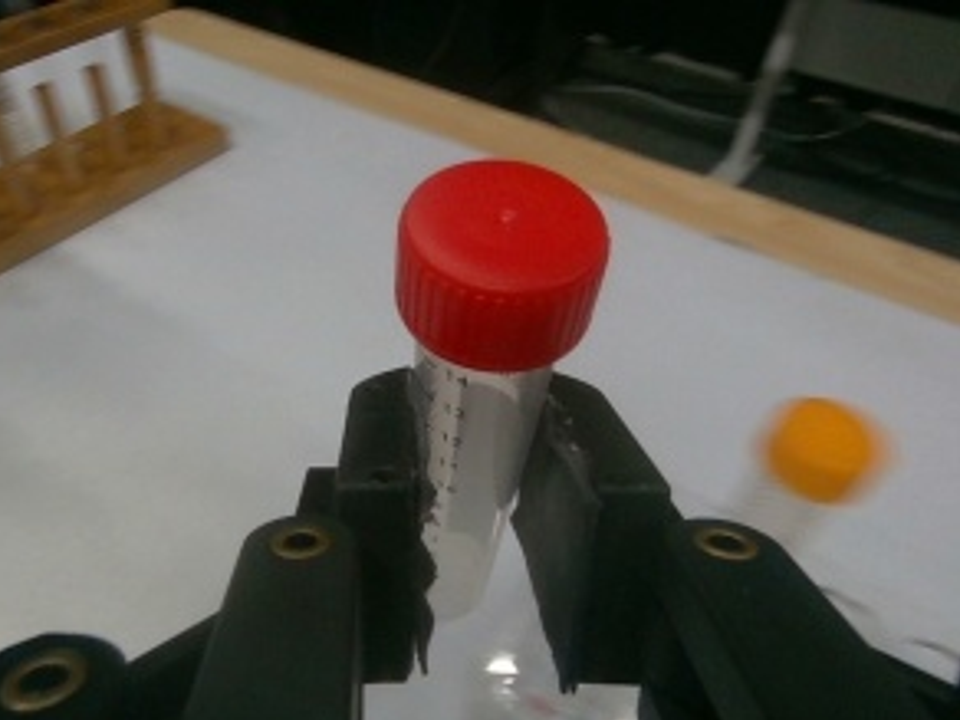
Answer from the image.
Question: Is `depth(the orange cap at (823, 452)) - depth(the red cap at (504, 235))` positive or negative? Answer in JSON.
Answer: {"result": "positive"}

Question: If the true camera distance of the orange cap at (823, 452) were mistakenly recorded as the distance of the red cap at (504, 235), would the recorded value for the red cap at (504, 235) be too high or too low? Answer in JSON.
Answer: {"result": "too high"}

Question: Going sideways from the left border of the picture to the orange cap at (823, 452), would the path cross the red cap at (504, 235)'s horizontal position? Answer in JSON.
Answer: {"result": "yes"}

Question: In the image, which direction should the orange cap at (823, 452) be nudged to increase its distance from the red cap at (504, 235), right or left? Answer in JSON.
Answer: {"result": "right"}

